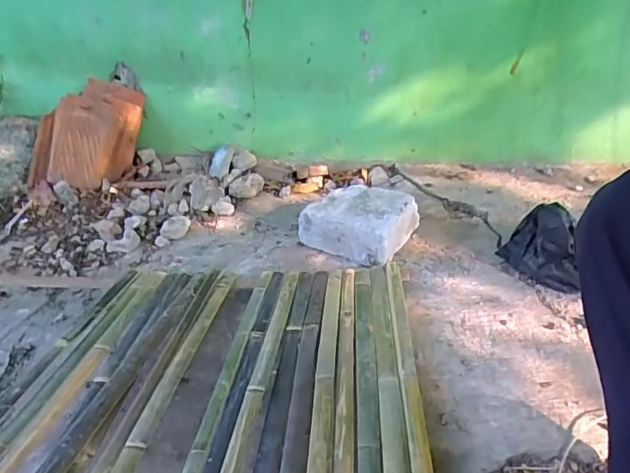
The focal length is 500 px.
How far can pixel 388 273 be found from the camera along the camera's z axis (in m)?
1.044

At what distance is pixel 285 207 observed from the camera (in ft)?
4.625

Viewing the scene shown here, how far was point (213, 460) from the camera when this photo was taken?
69.0cm

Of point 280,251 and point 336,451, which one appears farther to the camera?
point 280,251

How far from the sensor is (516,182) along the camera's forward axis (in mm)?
1358

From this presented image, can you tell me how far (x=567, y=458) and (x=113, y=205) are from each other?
4.143ft

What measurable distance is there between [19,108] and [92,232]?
97.2 cm

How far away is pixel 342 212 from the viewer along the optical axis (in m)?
1.111

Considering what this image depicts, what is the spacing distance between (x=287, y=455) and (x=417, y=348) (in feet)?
1.080

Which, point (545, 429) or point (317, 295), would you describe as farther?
point (317, 295)

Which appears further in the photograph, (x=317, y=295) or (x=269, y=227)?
(x=269, y=227)

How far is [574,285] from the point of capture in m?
0.986

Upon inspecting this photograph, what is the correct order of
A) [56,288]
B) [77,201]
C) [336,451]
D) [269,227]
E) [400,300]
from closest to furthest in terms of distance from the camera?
[336,451], [400,300], [56,288], [269,227], [77,201]

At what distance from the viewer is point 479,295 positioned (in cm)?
100.7

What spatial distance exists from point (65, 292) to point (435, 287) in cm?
83.6

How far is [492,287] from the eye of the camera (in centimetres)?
103.2

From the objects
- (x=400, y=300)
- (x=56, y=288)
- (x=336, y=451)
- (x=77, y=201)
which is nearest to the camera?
(x=336, y=451)

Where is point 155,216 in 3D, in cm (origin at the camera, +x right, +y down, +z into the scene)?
(-44.8, -5.6, 140.0)

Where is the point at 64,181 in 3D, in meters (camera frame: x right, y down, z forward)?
(-0.756, -0.166, 1.498)

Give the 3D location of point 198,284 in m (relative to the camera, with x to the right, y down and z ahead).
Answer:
(-0.246, 0.101, 1.046)

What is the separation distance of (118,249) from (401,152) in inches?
33.30

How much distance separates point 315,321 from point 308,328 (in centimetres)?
2.3

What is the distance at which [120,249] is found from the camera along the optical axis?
1278 millimetres
